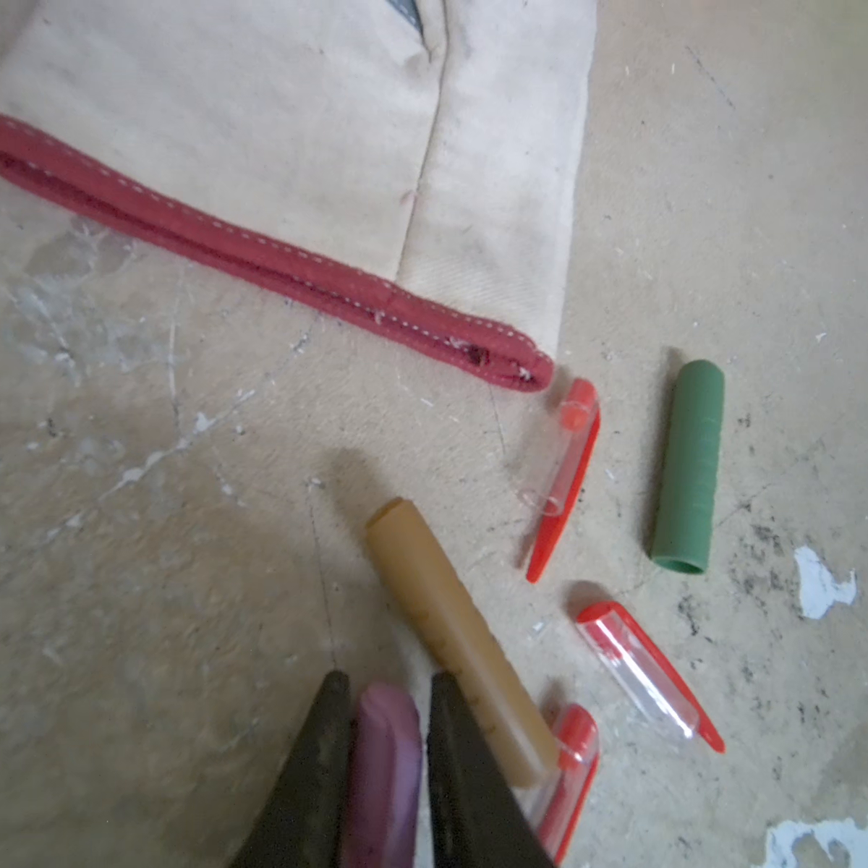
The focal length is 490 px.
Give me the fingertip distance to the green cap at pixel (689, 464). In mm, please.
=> 99
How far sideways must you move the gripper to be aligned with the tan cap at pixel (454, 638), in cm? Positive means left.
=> -1.3
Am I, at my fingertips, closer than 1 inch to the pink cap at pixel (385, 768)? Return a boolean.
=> True
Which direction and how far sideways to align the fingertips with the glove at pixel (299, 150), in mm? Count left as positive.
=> 21
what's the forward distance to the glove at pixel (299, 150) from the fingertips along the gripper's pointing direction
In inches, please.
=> 2.5
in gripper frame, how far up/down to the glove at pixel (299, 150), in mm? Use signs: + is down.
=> -91
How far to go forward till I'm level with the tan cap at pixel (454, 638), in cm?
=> 0.5
